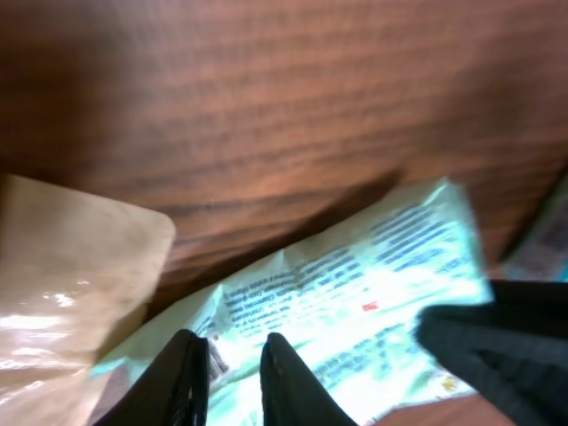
If the robot grabbed the barcode seen at <217, 366> when it meant to grab the green packet seen at <337, 291>, did it err to the right or left? Return JSON.
=> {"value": "left"}
If a robot asked for the rightmost of the barcode seen at <217, 366> and the green packet seen at <337, 291> picked the barcode seen at <217, 366>, did it make a mistake? Return JSON.
=> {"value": "yes"}
